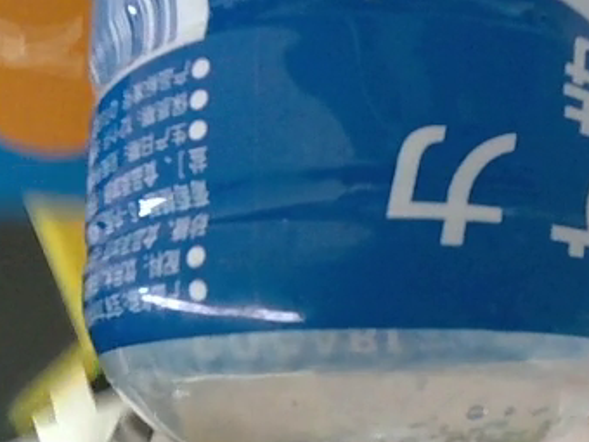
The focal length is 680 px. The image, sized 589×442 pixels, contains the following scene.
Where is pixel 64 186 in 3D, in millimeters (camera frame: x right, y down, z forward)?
(-221, -32, 695)

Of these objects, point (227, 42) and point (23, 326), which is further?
point (23, 326)

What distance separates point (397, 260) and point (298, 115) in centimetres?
1.6

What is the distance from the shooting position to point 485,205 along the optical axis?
0.06 meters

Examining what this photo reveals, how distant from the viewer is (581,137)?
68 mm

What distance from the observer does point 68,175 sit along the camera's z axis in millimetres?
695

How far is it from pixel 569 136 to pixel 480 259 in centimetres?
1.7

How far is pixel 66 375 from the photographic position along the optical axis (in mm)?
165

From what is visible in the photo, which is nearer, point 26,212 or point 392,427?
point 392,427

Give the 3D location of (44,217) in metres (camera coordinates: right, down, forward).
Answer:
(-0.058, 0.000, 0.168)

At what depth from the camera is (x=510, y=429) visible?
0.07 metres

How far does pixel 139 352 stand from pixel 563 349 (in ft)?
0.14

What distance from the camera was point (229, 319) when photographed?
6.3 cm

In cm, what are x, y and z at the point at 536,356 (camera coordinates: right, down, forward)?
(2.3, 1.3, 6.3)

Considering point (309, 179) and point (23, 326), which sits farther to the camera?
point (23, 326)

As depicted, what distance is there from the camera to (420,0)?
0.209 feet

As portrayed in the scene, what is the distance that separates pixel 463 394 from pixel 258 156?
29mm

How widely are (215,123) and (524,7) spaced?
0.03m

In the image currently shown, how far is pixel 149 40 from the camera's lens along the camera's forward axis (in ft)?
0.24

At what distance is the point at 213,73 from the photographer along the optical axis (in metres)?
0.07
